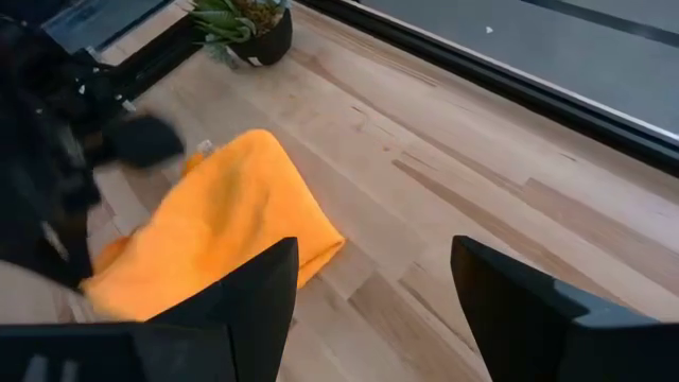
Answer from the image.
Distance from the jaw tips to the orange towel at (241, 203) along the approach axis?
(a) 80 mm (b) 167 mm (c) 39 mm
(b)
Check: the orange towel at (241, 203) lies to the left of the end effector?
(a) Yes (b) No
(a)
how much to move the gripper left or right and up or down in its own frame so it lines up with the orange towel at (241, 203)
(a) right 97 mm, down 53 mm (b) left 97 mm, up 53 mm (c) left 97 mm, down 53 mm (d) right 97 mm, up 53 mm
(c)
